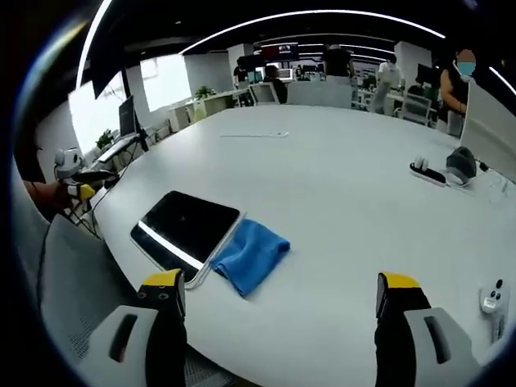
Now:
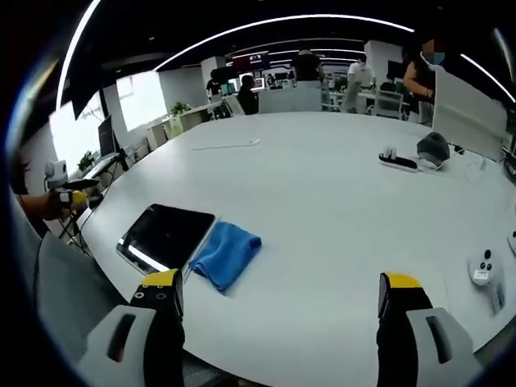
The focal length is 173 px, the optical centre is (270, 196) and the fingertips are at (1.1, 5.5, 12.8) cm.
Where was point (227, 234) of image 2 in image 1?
[253, 234]
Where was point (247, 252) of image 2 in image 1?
[274, 256]
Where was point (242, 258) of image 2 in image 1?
[267, 263]
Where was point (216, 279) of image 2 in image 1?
[238, 283]
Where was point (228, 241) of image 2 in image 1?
[254, 243]
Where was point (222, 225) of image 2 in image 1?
[248, 224]
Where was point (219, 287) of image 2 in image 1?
[240, 291]
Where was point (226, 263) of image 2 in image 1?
[250, 267]
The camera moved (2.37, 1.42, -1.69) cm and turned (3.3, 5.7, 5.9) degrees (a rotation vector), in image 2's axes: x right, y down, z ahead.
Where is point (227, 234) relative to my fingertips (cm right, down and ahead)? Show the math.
Match in image 1: (253, 234)
Lens distortion: small
With the camera's turn undone = (253, 234) rotated by (-3.3, -5.7, -5.9) degrees = (240, 248)
Parallax in y = 248 - 234 = 14 px
Pixels from centre = 248 - 196 = 52 px
Depth = (focal length * move down - pixels from centre * move ahead) / parallax = (173 * 1.42 - 52 * (-1.69)) / 14 = (245.66 - (-87.88)) / 14 = 333.54 / 14 = 23.8 cm
Right of the camera: about -6.2 cm
Down from the camera: about 5.5 cm
Offset = (right, down, depth) - fingertips = (-6.2, 5.5, 23.8) - (1.1, 5.5, 12.8) = (-7.3, 0.0, 11.0) cm
Between the fingers? no
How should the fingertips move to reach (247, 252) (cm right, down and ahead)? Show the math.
Match in image 1: (274, 256)
Lens distortion: small
With the camera's turn undone = (274, 256) rotated by (-3.3, -5.7, -5.9) degrees = (264, 268)
Parallax in x = 264 - 247 = 17 px
Pixels from centre = 264 - 270 = -6 px
Depth = (focal length * move right - pixels from centre * move ahead) / parallax = (173 * 2.37 - (-6) * (-1.69)) / 17 = (410.01 - 10.14) / 17 = 399.87 / 17 = 23.5 cm
Right of the camera: about -3.2 cm
Down from the camera: about 7.9 cm
Offset = (right, down, depth) - fingertips = (-3.2, 7.9, 23.5) - (1.1, 5.5, 12.8) = (-4.3, 2.4, 10.7) cm
Between the fingers? no
